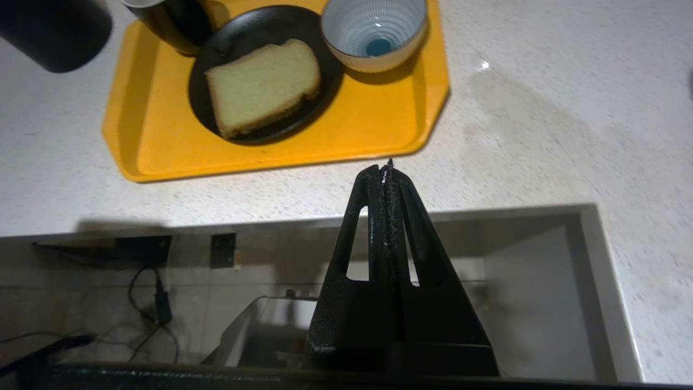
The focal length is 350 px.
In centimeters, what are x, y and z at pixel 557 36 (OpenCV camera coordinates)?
(24.6, -18.8, 41.0)

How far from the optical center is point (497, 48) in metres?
0.419

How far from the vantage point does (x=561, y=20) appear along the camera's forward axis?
416mm

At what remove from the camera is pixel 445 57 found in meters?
0.395

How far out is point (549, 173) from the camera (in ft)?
1.186

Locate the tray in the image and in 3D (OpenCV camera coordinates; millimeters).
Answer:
[379, 122], at (35, -86, 409)

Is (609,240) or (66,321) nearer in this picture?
(609,240)

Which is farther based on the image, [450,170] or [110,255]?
[110,255]

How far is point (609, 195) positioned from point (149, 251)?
1.447 meters

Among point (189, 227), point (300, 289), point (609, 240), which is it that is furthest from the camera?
point (300, 289)

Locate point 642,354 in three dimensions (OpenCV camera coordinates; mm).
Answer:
(249, 135, 295)

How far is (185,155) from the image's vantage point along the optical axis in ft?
1.413

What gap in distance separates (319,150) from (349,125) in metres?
0.047

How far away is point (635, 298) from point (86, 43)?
2.449 feet

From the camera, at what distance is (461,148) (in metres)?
0.387

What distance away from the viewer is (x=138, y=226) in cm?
41.6

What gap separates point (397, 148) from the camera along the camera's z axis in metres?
0.390

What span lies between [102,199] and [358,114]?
0.339 m
